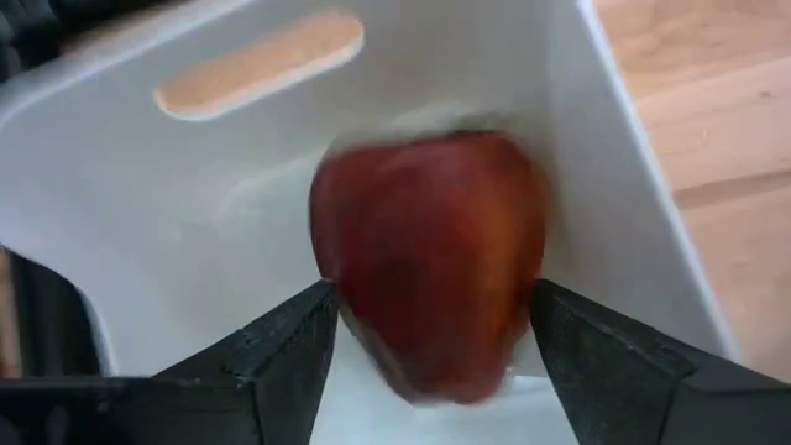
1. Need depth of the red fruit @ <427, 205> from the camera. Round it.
10 centimetres
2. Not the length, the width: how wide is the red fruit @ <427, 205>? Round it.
6 centimetres
